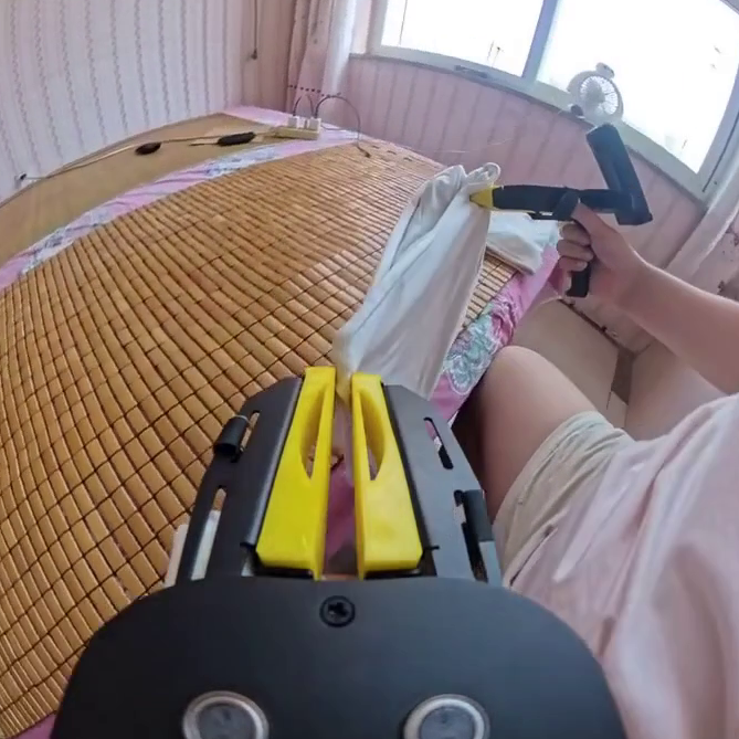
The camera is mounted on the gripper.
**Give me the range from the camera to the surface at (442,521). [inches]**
Roughly 2.7 inches from the viewpoint.

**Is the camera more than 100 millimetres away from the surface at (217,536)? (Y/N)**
N.

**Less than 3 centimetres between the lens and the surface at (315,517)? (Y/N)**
N.

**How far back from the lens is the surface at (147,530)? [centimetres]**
About 25.5 centimetres.

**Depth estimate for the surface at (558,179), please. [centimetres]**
It's roughly 123.1 centimetres from the lens.

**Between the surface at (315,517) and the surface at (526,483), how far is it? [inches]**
About 12.6 inches apart.

